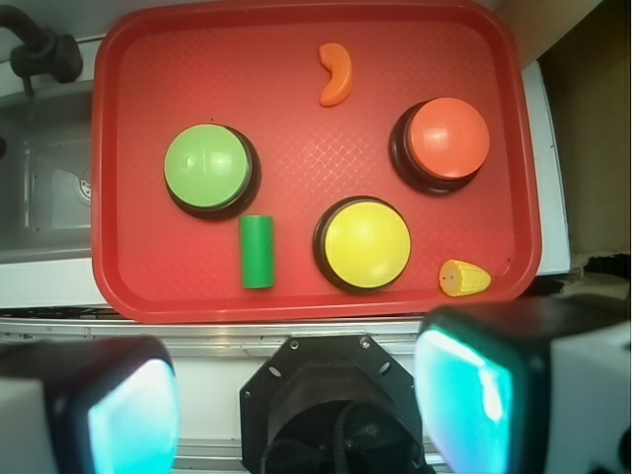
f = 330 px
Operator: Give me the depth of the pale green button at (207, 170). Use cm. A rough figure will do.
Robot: The pale green button at (207, 170) sits about 28 centimetres away.
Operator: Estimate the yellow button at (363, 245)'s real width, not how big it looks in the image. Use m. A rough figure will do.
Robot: 0.07 metres, roughly.
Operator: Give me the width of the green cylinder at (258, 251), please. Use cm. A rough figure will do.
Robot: My estimate is 3 centimetres.
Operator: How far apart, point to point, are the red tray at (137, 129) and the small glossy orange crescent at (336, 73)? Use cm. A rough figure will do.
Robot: I get 20 centimetres.
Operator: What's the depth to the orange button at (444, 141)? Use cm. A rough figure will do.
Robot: It's 27 centimetres away.
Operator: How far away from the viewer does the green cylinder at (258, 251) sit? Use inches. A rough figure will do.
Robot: The green cylinder at (258, 251) sits about 11 inches away.
